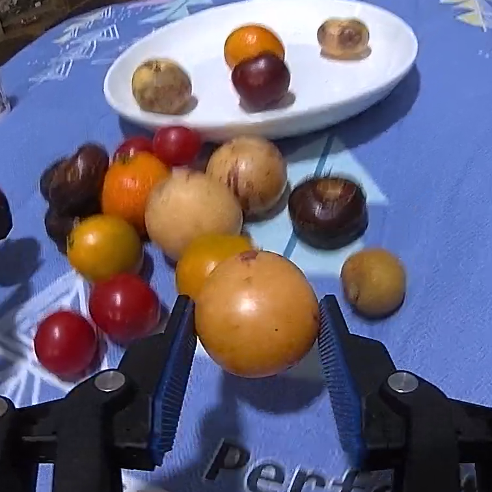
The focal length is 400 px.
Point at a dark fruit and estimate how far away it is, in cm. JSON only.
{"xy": [329, 205], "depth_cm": 18.7}
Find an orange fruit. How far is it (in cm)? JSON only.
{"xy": [246, 41], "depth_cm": 28.3}
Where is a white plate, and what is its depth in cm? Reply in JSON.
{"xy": [322, 85], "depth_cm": 29.3}
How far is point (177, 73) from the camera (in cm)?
27.3
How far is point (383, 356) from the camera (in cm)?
8.6
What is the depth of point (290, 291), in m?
0.109
